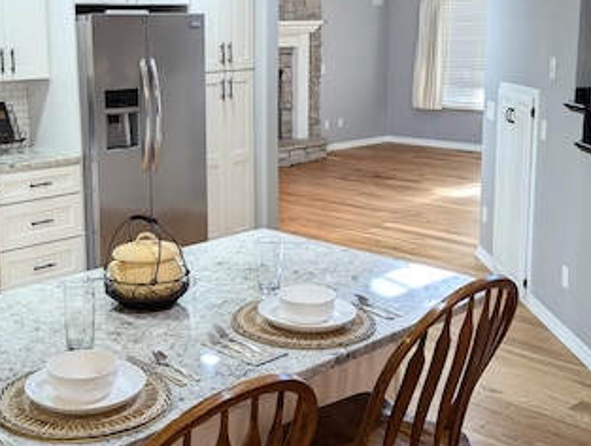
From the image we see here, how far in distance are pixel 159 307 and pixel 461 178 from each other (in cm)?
691

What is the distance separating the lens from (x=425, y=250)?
6.07m

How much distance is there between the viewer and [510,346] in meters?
4.41

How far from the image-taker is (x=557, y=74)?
4.42 meters

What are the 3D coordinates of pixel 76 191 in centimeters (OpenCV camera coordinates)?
(-129, -18, 470)

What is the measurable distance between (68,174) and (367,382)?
2701 mm

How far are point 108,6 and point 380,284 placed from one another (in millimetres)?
3109

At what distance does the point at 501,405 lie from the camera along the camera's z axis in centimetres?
376

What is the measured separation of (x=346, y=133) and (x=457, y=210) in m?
3.58

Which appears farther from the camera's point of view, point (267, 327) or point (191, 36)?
point (191, 36)

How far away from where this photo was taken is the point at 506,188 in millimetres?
5232

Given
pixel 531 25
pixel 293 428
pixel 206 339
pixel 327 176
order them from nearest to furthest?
1. pixel 293 428
2. pixel 206 339
3. pixel 531 25
4. pixel 327 176

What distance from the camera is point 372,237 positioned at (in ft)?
21.2

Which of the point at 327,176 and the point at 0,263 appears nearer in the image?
the point at 0,263

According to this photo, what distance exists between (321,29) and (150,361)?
8.48m

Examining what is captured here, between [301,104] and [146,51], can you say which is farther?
[301,104]

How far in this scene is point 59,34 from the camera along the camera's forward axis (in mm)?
4671

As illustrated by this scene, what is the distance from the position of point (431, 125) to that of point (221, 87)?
18.9ft

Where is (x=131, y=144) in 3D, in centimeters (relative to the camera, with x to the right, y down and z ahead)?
(-99, -47, 482)

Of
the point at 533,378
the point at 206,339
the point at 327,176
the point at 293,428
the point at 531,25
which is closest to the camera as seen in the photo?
the point at 293,428

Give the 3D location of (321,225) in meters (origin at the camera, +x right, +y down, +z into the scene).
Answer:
(0.21, 0.02, 6.83)

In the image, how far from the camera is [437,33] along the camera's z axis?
1027 cm

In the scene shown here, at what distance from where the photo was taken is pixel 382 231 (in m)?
6.64
